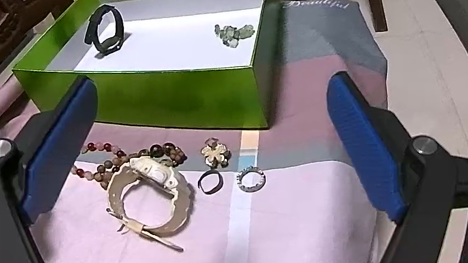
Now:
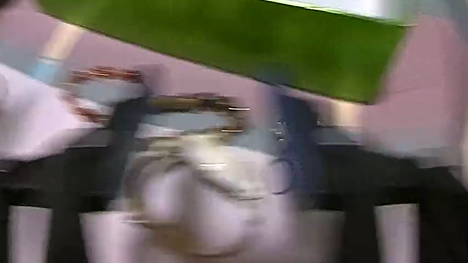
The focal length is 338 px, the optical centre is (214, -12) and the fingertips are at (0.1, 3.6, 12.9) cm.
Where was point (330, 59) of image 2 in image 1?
[235, 102]
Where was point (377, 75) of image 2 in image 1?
[266, 107]
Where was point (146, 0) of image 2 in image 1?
[115, 90]
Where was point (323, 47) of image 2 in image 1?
[228, 95]
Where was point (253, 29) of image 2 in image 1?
[185, 94]
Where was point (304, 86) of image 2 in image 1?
[226, 126]
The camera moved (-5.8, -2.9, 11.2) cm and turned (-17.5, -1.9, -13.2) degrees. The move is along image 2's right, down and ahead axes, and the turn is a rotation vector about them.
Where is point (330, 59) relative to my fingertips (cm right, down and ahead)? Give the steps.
Match in image 1: (235, 102)
Lens distortion: too large to triangulate
Depth ≈ 16.8 cm
Right of the camera ≈ 6.1 cm
Down from the camera ≈ 3.7 cm
From the fingertips = (right, down, depth) - fingertips = (6.1, 3.7, 16.8) - (0.1, 3.6, 12.9) = (6.0, 0.1, 3.9) cm
Would closing now pinch that exact spot? no
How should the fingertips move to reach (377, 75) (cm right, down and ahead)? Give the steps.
Match in image 1: (266, 107)
Lens distortion: too large to triangulate
Depth ≈ 16.3 cm
Right of the camera ≈ 8.8 cm
Down from the camera ≈ 4.7 cm
From the fingertips = (right, down, depth) - fingertips = (8.8, 4.7, 16.3) - (0.1, 3.6, 12.9) = (8.7, 1.1, 3.4) cm
Would closing now pinch that exact spot? no
